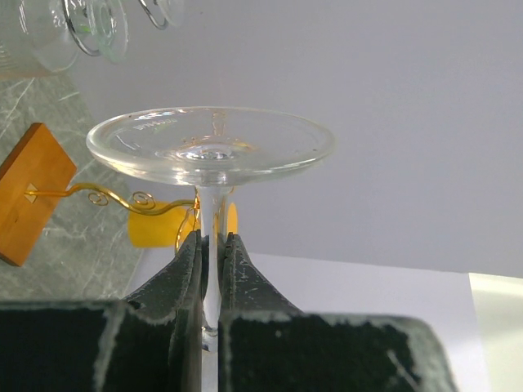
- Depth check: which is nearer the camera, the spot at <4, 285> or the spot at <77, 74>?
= spot at <4, 285>
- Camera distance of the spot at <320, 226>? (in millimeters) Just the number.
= 890
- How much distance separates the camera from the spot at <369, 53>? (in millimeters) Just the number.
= 561
